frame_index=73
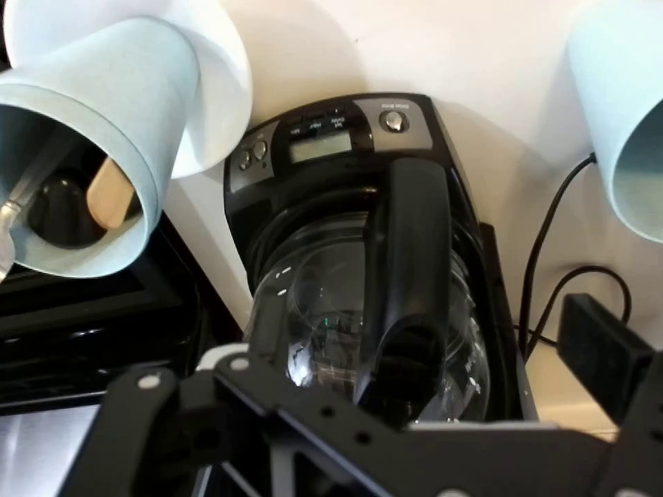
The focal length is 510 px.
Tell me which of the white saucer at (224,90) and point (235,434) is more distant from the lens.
The white saucer at (224,90), it's more distant.

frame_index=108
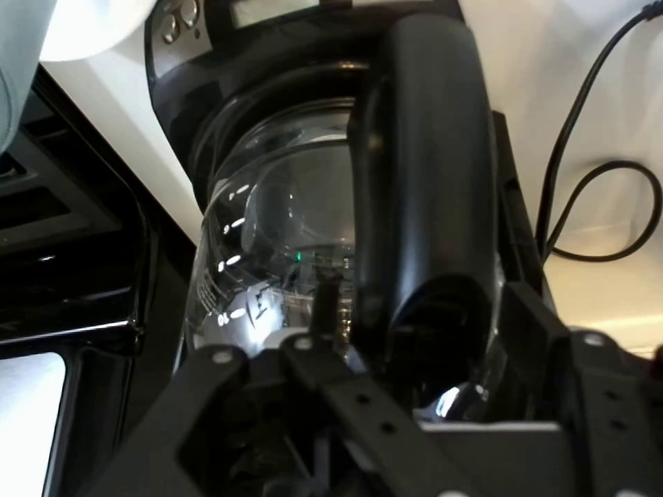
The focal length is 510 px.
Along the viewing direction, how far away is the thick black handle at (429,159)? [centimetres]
Depth: 13.8 centimeters.

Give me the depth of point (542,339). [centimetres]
Depth: 14.1 centimeters.

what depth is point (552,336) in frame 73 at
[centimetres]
Estimated at 45.2 centimeters.

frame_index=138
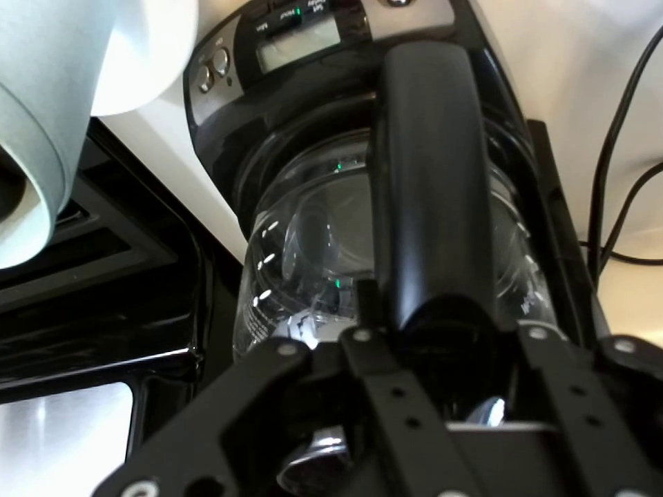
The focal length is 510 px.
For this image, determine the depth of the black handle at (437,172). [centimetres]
About 13.6 centimeters from the camera.

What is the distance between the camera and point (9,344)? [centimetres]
Point (9,344) sits about 50.0 centimeters away.

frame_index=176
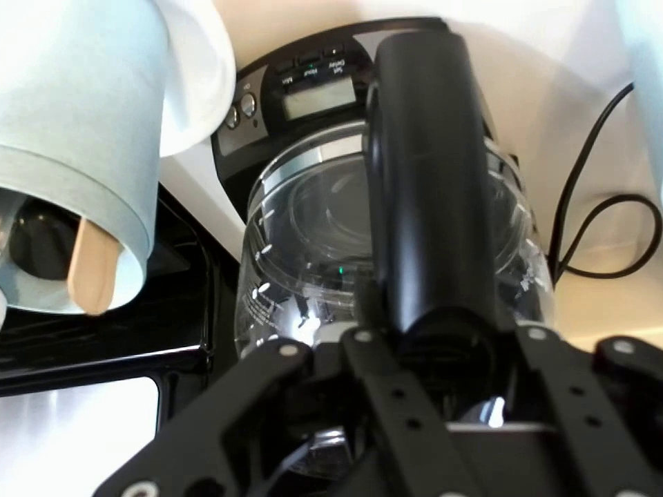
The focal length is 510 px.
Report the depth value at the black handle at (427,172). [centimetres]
It's about 13.7 centimeters away.

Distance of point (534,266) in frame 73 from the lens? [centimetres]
Depth: 38.4 centimeters.

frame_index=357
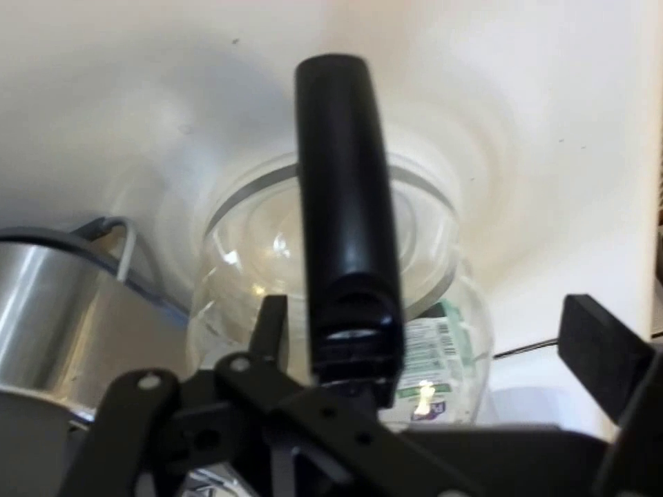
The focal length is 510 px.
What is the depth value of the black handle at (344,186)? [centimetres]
Somewhere near 15.3 centimeters.

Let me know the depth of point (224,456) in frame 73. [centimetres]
11.6 centimeters from the camera.

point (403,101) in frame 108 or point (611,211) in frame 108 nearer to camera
Pretty sure it's point (403,101) in frame 108.

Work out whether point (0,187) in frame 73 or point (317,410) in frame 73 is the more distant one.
Point (0,187) in frame 73 is further.

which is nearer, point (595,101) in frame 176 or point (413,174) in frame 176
Pretty sure it's point (413,174) in frame 176.

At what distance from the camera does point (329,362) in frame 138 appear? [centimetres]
Maybe 12.3 centimeters.

